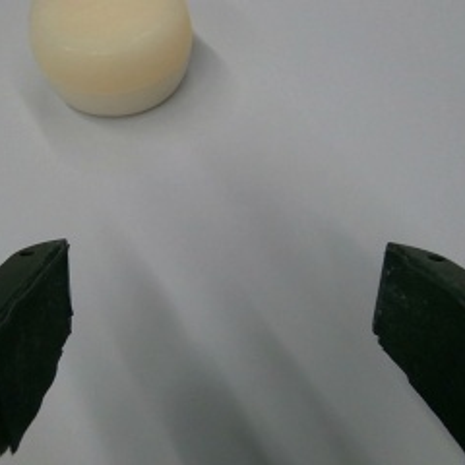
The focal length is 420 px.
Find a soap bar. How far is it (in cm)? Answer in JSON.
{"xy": [113, 51], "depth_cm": 15.5}
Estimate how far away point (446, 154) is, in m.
0.160
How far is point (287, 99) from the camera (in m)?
0.178
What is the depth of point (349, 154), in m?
0.164
